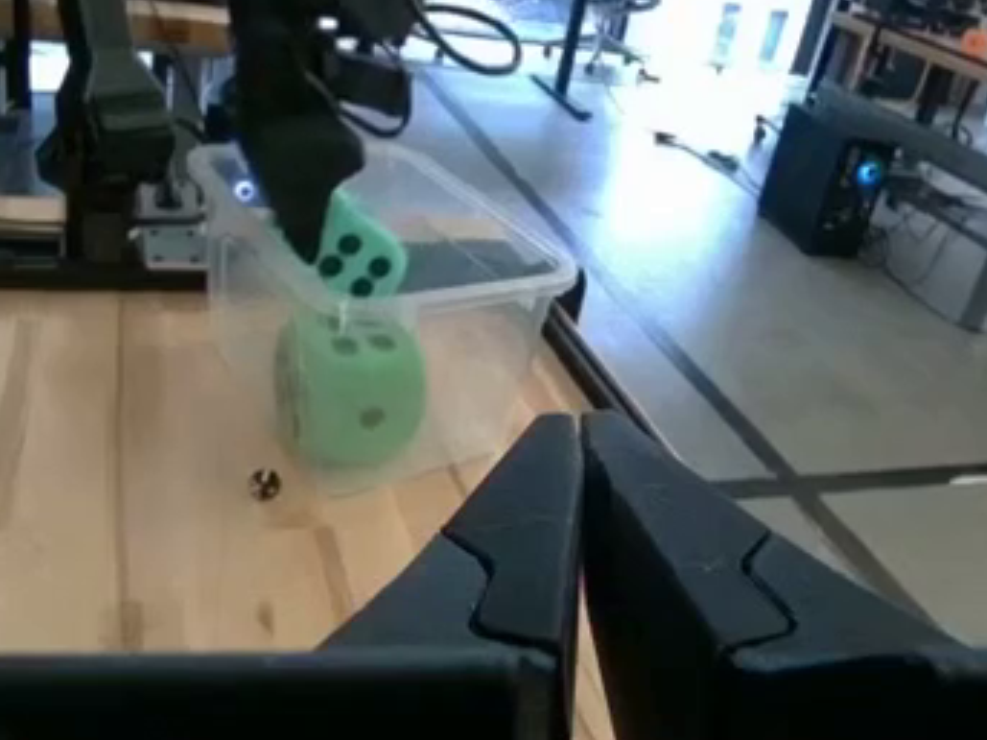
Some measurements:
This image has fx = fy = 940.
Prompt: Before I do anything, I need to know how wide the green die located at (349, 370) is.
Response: About 9.1 cm

